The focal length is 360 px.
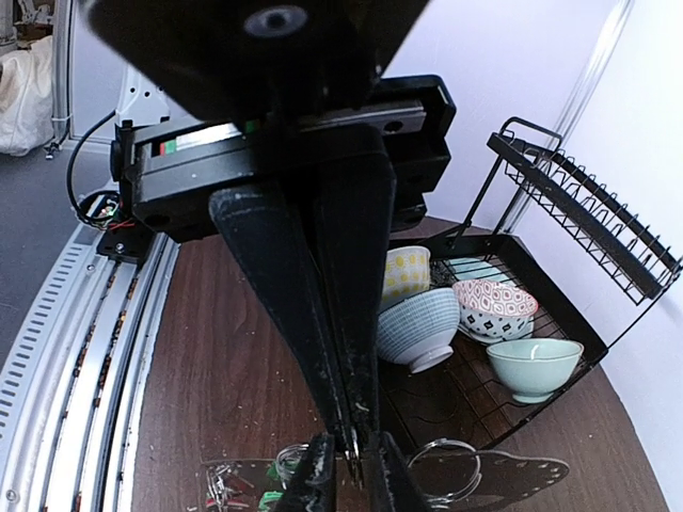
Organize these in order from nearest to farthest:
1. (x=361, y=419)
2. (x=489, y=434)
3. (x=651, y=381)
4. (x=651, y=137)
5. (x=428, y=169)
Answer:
(x=361, y=419) < (x=428, y=169) < (x=489, y=434) < (x=651, y=381) < (x=651, y=137)

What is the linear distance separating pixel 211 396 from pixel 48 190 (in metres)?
0.425

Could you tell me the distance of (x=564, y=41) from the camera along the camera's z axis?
1.845 feet

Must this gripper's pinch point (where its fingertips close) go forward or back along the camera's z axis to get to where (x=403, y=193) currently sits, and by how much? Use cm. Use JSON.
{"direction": "forward", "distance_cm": 3.8}

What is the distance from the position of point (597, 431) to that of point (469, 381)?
0.248 metres

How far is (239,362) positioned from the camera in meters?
0.352

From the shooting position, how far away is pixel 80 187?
459 millimetres

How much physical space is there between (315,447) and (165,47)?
8.7cm

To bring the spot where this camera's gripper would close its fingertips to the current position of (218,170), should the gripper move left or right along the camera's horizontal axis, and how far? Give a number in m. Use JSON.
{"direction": "left", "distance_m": 0.034}

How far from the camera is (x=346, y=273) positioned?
0.290 ft

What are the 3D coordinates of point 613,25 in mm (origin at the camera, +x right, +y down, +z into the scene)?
(573, -489, 521)

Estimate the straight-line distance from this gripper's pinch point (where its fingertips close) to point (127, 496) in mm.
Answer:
259

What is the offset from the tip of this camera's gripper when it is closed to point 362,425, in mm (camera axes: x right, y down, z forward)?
(3, -8, -1)

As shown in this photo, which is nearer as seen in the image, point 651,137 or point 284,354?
point 284,354

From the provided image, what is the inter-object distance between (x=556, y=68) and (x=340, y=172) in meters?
0.771

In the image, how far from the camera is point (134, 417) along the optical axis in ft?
0.876

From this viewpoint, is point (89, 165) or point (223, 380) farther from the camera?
point (89, 165)

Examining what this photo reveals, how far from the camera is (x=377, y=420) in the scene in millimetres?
92

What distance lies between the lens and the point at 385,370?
1.280 ft

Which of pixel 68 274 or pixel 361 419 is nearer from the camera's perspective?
pixel 361 419

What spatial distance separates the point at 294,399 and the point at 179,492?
5.76 inches

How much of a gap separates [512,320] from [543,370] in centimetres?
7.7

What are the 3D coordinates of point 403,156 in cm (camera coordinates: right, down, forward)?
(1.9, -3.1, 11.2)

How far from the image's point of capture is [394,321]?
13.46 inches

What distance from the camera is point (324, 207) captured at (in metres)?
0.087

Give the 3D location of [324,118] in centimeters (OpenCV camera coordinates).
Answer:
(-0.6, -3.6, 9.2)

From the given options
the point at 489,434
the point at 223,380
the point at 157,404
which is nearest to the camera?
the point at 157,404
